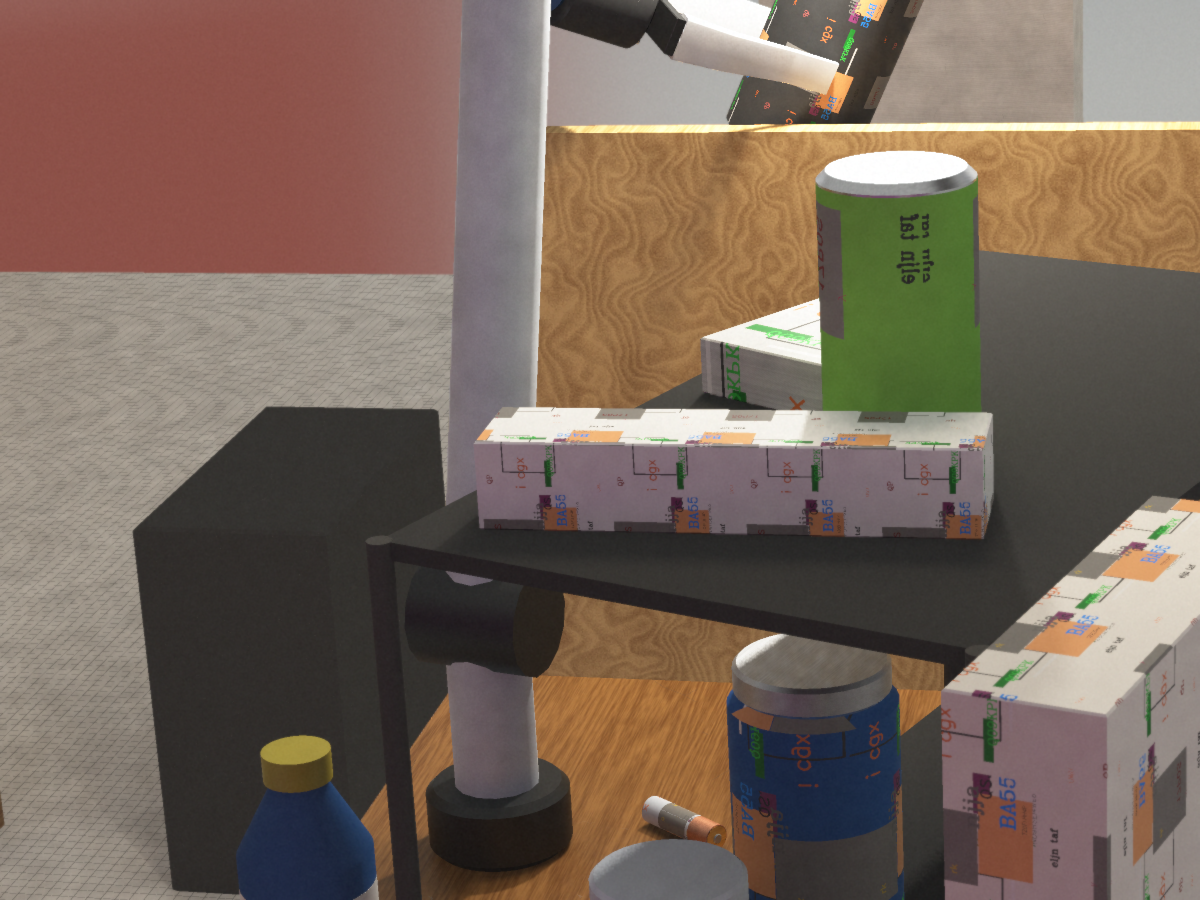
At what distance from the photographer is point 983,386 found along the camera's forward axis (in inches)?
51.60

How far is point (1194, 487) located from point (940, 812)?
0.365m

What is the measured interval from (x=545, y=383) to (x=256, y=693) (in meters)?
1.599

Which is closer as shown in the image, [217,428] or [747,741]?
[747,741]

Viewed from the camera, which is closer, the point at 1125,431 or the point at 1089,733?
the point at 1089,733

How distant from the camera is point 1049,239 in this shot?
67.14 inches

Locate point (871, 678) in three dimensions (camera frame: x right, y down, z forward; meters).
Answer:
(0.122, 0.103, 1.318)

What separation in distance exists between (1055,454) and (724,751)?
0.426 metres

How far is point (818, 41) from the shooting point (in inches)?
68.02

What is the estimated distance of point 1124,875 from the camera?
0.928 metres

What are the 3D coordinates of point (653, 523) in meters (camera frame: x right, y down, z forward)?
(0.021, 0.029, 1.150)

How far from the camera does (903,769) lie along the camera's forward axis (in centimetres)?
153.8

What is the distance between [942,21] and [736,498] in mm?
2823

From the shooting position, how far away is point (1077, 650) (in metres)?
0.946

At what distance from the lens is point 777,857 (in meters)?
1.335

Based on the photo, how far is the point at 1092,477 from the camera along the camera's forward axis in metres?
1.186

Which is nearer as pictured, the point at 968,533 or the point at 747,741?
the point at 968,533
